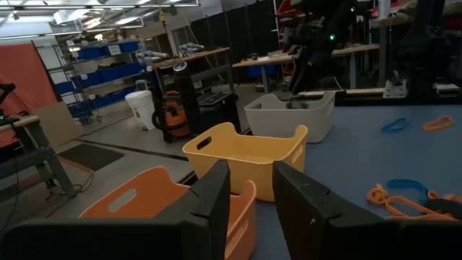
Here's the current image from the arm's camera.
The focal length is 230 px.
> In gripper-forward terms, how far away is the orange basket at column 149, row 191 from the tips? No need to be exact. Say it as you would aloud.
nine inches
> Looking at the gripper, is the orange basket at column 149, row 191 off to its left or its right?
left
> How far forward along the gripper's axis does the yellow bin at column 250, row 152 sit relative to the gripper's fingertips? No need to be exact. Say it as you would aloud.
fourteen inches
